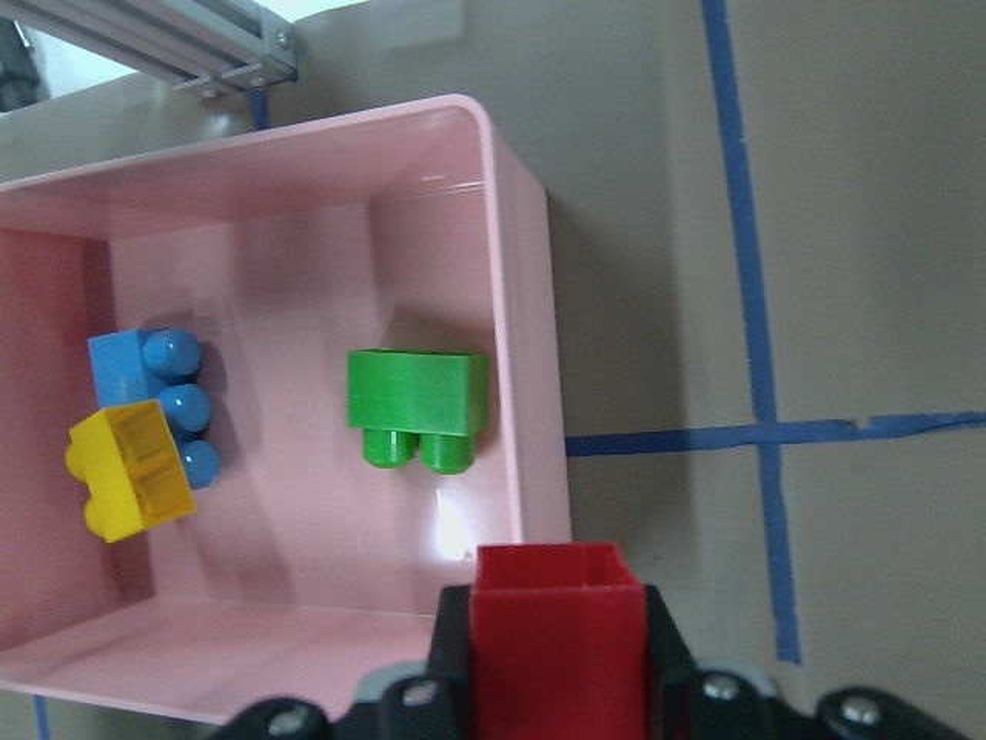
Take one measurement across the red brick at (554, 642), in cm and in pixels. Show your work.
Physical size: about 3.3 cm
Endpoints: (470, 642), (647, 642)
Apparent size = 647 - 470 = 177 px
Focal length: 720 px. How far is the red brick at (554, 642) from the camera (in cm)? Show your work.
Distance from the camera = focal length * physical size / apparent size = 720 * 3.3 / 177 = 13.4 cm
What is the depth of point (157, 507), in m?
0.36
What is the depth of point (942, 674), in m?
0.30
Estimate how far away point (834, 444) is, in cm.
31.1
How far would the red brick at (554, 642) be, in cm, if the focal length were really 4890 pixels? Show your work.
Distance from the camera = focal length * physical size / apparent size = 4890 * 3.3 / 177 = 91.2 cm
